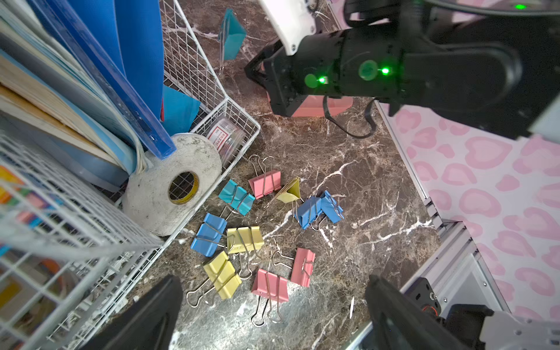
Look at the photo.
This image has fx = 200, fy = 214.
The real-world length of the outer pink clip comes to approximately 2.2 inches.
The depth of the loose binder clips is 11.6 inches.
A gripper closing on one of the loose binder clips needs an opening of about 2.1 inches.
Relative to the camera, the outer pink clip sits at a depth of 11.5 inches.
